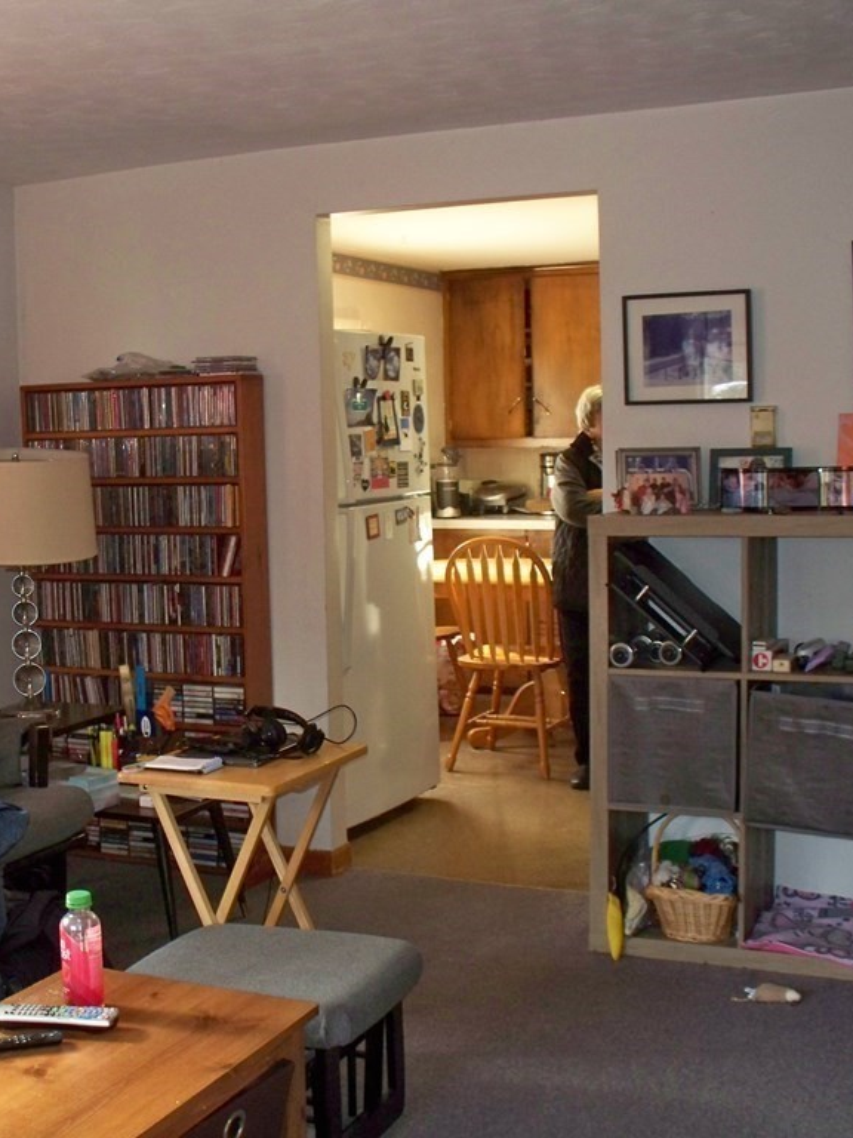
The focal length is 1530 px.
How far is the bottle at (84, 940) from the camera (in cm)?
267.0
